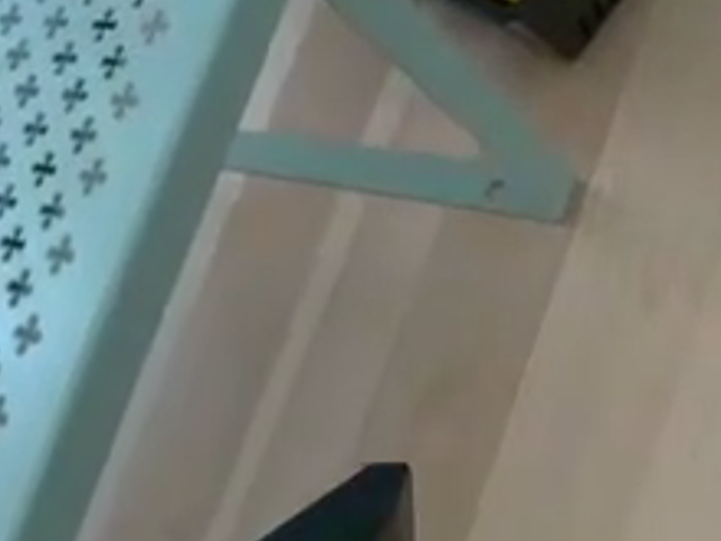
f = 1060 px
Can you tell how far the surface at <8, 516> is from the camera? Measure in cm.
19.2
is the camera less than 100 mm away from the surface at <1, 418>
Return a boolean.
false
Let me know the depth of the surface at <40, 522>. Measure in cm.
19.3
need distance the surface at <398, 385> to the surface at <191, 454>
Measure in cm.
8.4
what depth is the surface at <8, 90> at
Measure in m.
0.236
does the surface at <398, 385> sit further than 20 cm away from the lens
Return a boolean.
true
